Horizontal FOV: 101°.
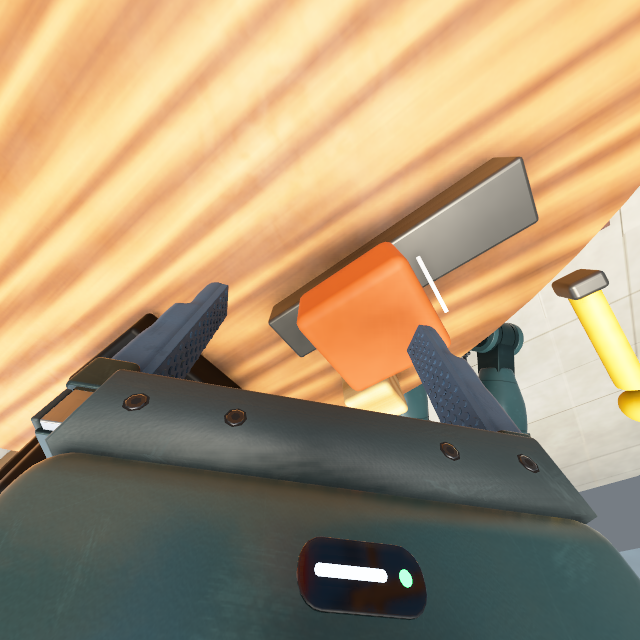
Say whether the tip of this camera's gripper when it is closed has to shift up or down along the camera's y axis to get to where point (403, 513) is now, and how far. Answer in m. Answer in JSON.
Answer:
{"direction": "down", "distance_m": 0.035}

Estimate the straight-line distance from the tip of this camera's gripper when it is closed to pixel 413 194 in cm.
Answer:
17.5

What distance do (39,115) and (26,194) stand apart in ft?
0.24

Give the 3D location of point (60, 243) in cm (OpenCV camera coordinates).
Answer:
(-26.9, -7.9, 27.0)

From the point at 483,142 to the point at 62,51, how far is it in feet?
1.12

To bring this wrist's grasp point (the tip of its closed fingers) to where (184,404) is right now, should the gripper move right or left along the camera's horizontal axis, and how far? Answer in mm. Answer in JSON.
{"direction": "left", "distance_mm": 32}

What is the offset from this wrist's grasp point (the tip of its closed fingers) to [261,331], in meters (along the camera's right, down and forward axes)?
(-0.075, 0.015, 0.173)

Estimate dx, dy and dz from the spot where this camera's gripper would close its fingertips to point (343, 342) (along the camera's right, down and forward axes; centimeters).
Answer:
(1.5, 1.7, 4.1)

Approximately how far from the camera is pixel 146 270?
0.934 ft

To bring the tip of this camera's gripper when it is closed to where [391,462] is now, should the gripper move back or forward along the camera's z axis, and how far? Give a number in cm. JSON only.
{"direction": "back", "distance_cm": 9.7}

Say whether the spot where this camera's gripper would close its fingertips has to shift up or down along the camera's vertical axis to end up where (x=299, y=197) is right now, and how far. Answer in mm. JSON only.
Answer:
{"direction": "up", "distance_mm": 117}

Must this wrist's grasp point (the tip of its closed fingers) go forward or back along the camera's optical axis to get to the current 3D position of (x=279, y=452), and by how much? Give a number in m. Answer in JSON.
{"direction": "back", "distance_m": 0.101}

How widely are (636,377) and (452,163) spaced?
0.23m

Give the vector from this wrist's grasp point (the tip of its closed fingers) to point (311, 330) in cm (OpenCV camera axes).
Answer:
(-0.8, 0.8, 3.5)

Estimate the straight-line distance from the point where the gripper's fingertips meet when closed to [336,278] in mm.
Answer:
58

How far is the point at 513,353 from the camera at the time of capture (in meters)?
0.71

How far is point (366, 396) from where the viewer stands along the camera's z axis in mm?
301

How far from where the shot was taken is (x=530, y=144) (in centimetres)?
22.7

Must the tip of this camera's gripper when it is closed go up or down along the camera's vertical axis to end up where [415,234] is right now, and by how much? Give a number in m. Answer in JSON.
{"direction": "up", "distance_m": 0.074}

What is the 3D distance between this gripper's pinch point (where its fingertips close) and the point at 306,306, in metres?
0.05
